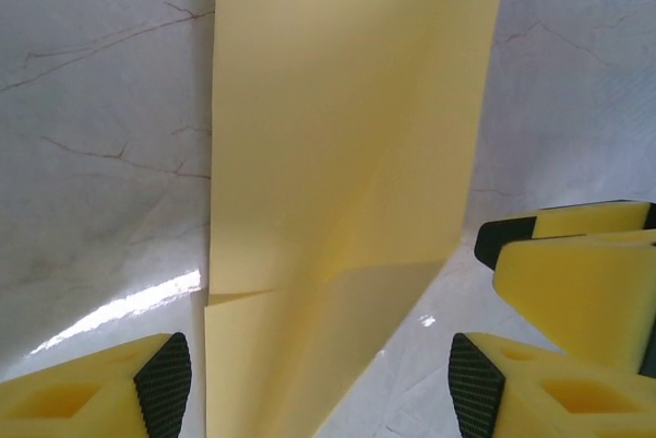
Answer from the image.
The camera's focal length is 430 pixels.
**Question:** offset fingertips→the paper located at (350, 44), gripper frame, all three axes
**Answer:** right by 0.4 in; up by 2.2 in; forward by 3.0 in

